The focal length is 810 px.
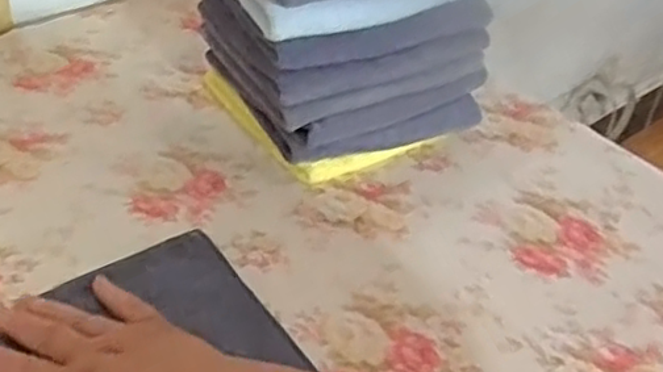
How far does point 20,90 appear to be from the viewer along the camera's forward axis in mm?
687

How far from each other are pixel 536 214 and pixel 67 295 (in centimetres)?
34.7

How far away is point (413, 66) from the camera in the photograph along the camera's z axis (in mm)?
625

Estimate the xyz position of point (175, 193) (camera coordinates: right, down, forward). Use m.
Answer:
(-0.118, 0.006, 0.608)

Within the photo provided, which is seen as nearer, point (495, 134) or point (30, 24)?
point (495, 134)

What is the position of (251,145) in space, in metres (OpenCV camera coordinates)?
(-0.065, -0.034, 0.660)

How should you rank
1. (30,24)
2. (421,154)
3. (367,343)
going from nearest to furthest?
(367,343) < (421,154) < (30,24)

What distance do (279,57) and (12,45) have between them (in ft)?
1.09

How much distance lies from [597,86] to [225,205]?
1297 millimetres

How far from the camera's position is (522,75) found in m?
1.68

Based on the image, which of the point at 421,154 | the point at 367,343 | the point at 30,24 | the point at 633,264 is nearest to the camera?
the point at 367,343

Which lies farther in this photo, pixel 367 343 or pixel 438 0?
pixel 438 0

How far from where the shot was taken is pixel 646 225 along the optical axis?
63.9 centimetres

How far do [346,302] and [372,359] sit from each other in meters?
0.05

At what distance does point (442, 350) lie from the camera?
52.2cm

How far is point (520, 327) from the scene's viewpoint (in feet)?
1.79

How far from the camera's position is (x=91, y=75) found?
0.71m

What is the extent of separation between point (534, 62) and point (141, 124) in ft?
3.84

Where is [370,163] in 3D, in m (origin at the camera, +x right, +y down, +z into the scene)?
(0.030, -0.019, 0.660)

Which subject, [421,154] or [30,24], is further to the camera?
[30,24]

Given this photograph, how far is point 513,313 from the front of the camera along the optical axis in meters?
0.55

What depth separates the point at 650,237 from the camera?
24.78 inches

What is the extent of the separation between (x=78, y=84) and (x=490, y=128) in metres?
0.36
